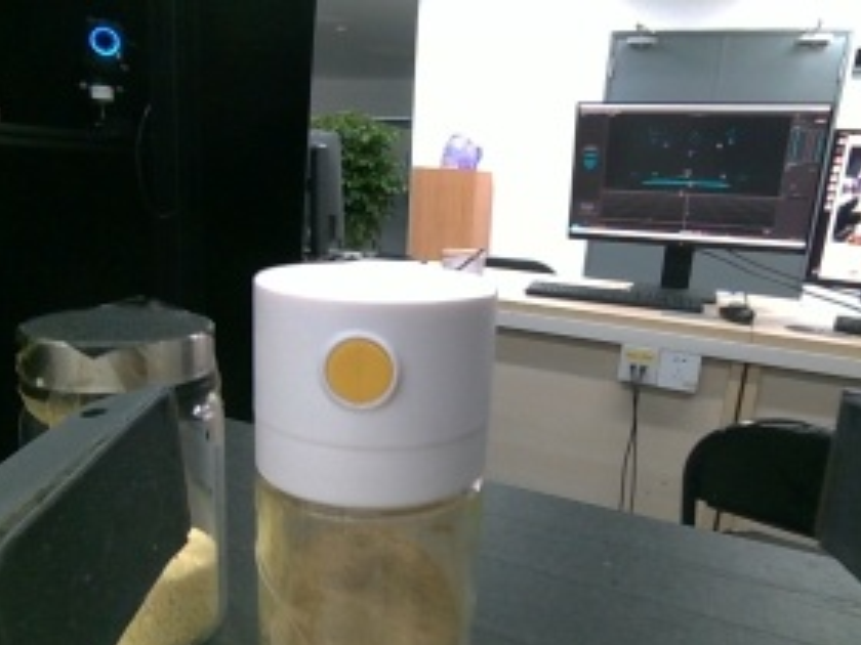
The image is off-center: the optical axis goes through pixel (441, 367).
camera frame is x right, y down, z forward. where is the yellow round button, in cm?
(-1.7, 0.0, 14.0)
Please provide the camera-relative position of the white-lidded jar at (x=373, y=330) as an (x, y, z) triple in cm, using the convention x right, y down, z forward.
(-1.4, -0.7, 13.8)
